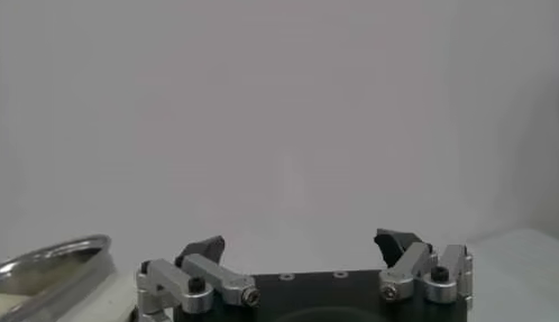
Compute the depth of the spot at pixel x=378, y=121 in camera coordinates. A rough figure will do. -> about 56 centimetres
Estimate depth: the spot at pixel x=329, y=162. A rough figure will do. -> about 57 centimetres
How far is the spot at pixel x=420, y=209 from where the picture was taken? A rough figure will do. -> about 58 centimetres
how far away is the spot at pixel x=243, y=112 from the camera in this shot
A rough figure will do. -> about 57 centimetres
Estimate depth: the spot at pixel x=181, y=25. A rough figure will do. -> about 55 centimetres
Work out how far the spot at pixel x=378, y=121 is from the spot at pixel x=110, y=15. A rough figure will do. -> about 44 centimetres
